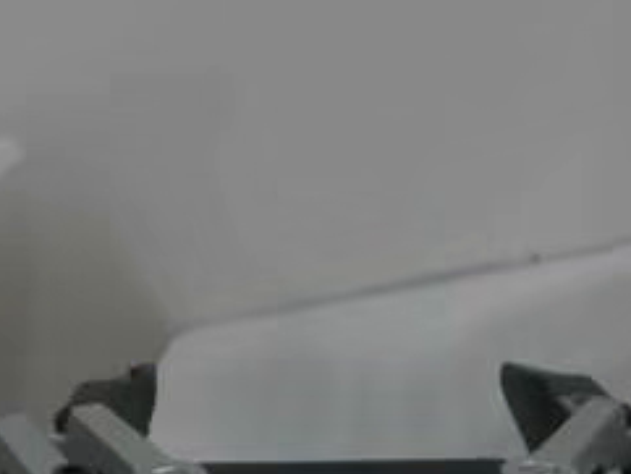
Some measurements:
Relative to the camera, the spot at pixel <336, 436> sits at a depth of 21.6 inches.
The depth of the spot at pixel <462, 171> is 28.2 inches.
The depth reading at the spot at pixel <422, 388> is 22.7 inches.
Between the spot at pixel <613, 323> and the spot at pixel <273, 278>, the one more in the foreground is the spot at pixel <613, 323>.
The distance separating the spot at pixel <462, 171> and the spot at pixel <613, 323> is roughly 7.1 inches.
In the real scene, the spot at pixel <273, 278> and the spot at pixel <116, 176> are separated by 6.4 inches, point to point.
